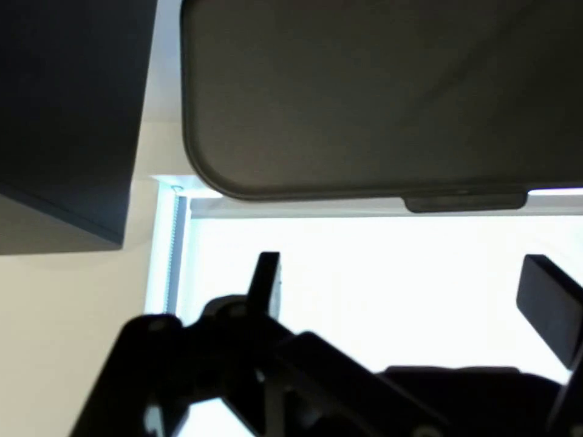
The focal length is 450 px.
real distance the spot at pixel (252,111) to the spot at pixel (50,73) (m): 0.11
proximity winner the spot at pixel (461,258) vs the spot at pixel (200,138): spot at pixel (200,138)
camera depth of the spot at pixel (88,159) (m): 0.24
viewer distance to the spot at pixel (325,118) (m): 0.18
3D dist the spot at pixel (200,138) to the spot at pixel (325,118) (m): 0.05
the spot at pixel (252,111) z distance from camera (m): 0.18
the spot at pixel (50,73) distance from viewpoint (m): 0.22
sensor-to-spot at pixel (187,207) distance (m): 0.80
